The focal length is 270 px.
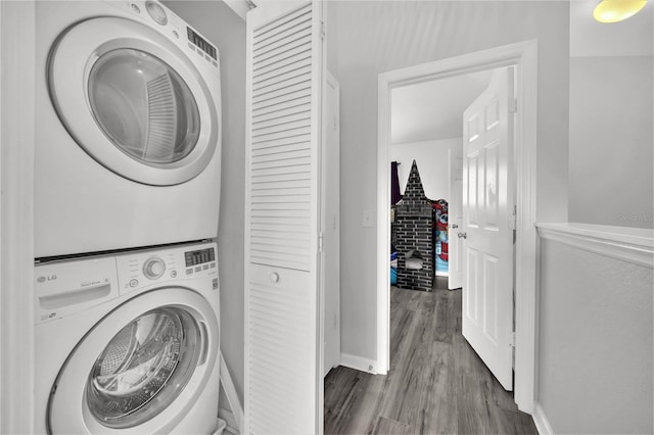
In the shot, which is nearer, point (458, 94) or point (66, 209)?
point (66, 209)

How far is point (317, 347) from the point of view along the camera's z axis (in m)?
1.00

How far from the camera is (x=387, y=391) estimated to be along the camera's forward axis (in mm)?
1678

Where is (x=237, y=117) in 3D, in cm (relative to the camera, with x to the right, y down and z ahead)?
(-43, -48, 132)

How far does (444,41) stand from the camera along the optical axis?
1677 mm

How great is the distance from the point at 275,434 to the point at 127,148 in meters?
1.21

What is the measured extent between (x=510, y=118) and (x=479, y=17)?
611mm

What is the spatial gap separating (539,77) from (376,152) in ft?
3.12

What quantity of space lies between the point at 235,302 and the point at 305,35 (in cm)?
121

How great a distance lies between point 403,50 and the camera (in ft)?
5.89

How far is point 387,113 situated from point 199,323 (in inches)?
65.4

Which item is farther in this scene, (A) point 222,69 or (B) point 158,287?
(A) point 222,69

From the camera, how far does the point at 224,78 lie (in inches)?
52.4

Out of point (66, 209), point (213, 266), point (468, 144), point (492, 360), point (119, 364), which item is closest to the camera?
point (66, 209)

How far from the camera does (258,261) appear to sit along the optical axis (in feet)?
3.77

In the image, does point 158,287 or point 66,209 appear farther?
point 158,287

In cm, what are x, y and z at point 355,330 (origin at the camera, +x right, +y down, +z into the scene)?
(20, 82, 197)

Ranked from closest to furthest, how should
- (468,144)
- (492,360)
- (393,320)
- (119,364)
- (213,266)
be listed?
(119,364) → (213,266) → (492,360) → (468,144) → (393,320)

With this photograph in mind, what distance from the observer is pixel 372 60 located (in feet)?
6.22

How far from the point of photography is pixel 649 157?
212 centimetres

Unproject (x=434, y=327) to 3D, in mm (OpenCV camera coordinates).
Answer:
(1054, 1074, 2652)

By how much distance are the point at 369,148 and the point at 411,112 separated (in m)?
1.92

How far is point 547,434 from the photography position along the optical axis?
1.28 m
